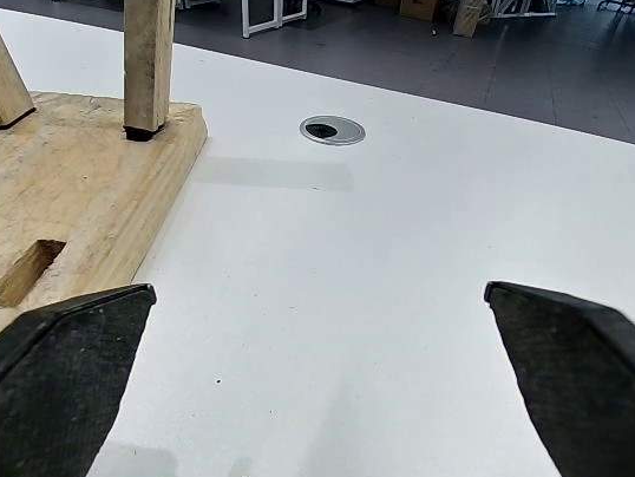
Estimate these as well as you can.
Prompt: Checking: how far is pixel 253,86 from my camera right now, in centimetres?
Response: 40.0 cm from the camera.

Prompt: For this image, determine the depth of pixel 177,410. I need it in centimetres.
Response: I'd say 13.7 cm.

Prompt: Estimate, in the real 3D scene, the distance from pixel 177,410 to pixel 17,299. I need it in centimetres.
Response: About 8.4 cm, straight-line.

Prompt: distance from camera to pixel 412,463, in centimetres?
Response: Pixel 412,463 sits about 12.7 cm away.

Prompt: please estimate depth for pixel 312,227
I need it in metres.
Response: Pixel 312,227 sits about 0.227 m away.

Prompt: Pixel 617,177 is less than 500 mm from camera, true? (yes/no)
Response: Yes.

